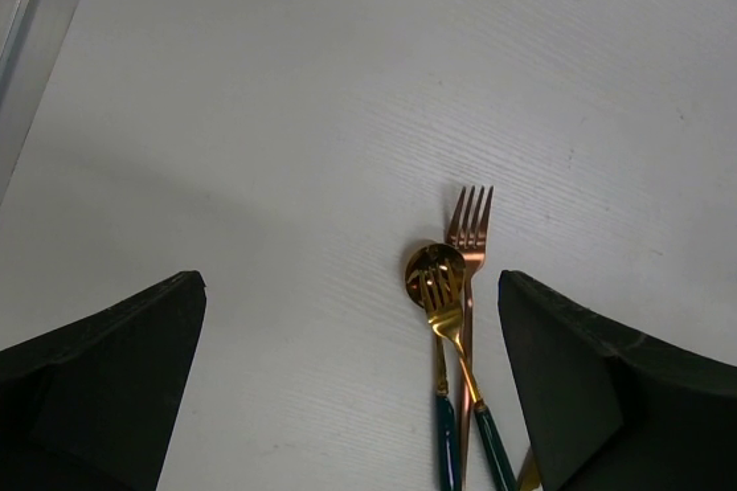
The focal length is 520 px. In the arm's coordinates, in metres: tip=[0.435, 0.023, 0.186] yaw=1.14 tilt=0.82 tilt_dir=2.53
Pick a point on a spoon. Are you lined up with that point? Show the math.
Spoon: at (435, 254)
Going straight down, the gripper lands at: (307, 230)
Gap right in the image ≈ 0.076 m
Gap up in the image ≈ -0.015 m
Image right, in the arm's axes = (cos(yaw), sin(yaw)) = (cos(1.14), sin(1.14)) = (0.418, 0.909)
Image up, in the arm's axes = (-sin(yaw), cos(yaw)) = (-0.909, 0.418)
Move = gap right × image right + gap up × image up = 0.076 × (0.418, 0.909) + (-0.015) × (-0.909, 0.418) = (0.045, 0.063) m
New position = tip + move = (0.435, 0.023) + (0.045, 0.063) = (0.480, 0.086) m
Distance to move = √(0.045² + 0.063²) = 0.077 m
Lined up (within 0.02 m)? 0.077 ≥ 0.02, so no
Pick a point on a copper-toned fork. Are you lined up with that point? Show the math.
Copper-toned fork: at (467, 228)
Going straight down, the gripper lands at: (307, 230)
Gap right in the image ≈ 0.101 m
Gap up in the image ≈ -0.001 m
Image right, in the arm's axes = (cos(yaw), sin(yaw)) = (cos(1.14), sin(1.14)) = (0.418, 0.909)
Image up, in the arm's axes = (-sin(yaw), cos(yaw)) = (-0.909, 0.418)
Move = gap right × image right + gap up × image up = 0.101 × (0.418, 0.909) + (-0.001) × (-0.909, 0.418) = (0.043, 0.091) m
New position = tip + move = (0.435, 0.023) + (0.043, 0.091) = (0.478, 0.114) m
Distance to move = √(0.043² + 0.091²) = 0.101 m
Lined up (within 0.02 m)? 0.101 ≥ 0.02, so no
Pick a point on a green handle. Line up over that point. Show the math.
Green handle: at (494, 450)
Going straight down, the gripper lands at: (307, 230)
Gap right in the image ≈ 0.122 m
Gap up in the image ≈ -0.153 m
Image right, in the arm's axes = (cos(yaw), sin(yaw)) = (cos(1.14), sin(1.14)) = (0.418, 0.909)
Image up, in the arm's axes = (-sin(yaw), cos(yaw)) = (-0.909, 0.418)
Move = gap right × image right + gap up × image up = 0.122 × (0.418, 0.909) + (-0.153) × (-0.909, 0.418) = (0.190, 0.047) m
New position = tip + move = (0.435, 0.023) + (0.190, 0.047) = (0.625, 0.070) m
Distance to move = √(0.190² + 0.047²) = 0.196 m
Lined up before the move (within 0.02 m)? 0.196 ≥ 0.02, so no
